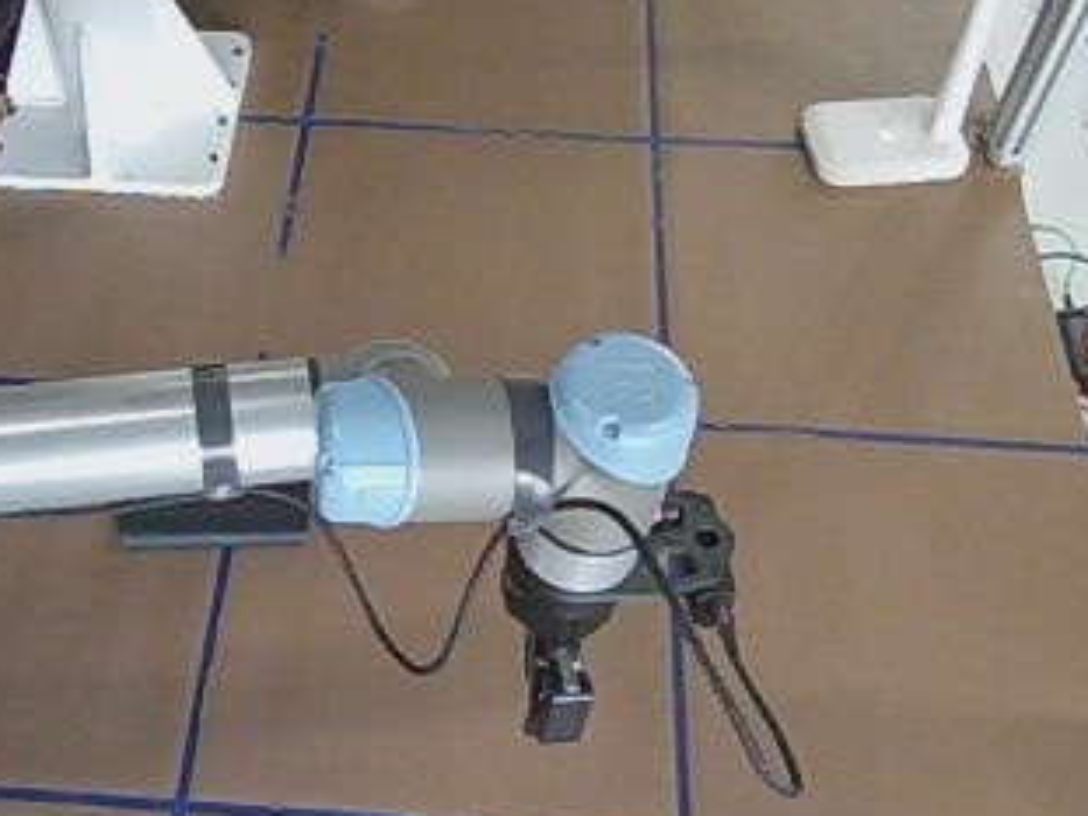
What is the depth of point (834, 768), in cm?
104.0
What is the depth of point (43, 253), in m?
1.359
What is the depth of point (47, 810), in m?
1.023
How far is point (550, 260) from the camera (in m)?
1.354
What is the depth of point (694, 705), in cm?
107.2
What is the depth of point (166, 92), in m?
1.419
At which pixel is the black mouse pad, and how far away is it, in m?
(208, 520), 1.151 m
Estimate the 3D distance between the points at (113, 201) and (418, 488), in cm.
88.2
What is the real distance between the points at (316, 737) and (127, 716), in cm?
15.7
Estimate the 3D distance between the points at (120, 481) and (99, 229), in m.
0.702
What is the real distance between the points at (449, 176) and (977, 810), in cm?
82.4
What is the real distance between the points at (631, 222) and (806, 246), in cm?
18.6
